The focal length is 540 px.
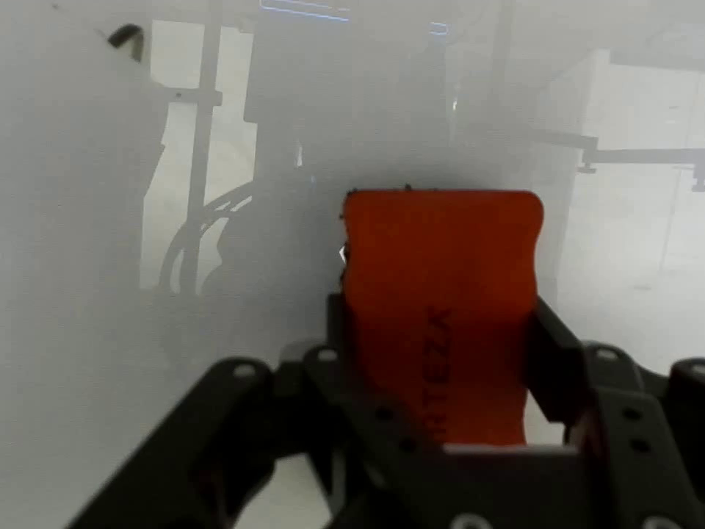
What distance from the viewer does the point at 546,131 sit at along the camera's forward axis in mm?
171

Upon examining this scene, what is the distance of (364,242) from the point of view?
14.6 centimetres

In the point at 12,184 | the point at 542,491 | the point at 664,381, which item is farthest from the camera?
the point at 12,184

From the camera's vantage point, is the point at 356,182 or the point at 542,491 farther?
the point at 356,182

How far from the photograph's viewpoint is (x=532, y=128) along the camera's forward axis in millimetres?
171

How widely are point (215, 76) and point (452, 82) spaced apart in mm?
72

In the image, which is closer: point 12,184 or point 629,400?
point 629,400

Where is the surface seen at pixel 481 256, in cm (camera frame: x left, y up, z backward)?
(-3.5, 0.2, -14.8)

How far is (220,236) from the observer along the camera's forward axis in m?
0.17

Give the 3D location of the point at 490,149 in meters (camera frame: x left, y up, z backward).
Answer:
(-0.043, 0.036, -0.171)

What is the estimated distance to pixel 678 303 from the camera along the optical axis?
179 mm

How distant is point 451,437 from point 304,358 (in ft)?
0.19

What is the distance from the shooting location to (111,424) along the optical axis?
0.18m

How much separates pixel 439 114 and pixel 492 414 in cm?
9.1

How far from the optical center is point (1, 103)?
15.8 cm

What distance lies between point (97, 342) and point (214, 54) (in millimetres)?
99

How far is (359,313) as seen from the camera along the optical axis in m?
0.15

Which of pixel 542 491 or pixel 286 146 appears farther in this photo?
pixel 286 146

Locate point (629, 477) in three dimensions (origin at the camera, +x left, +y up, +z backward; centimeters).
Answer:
(-4.0, -3.1, -8.0)

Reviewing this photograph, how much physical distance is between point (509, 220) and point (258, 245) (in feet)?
0.25

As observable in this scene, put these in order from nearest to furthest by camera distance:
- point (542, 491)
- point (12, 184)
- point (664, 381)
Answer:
point (542, 491) → point (664, 381) → point (12, 184)

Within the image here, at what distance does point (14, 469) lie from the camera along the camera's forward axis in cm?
18.0

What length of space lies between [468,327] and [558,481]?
0.06 meters
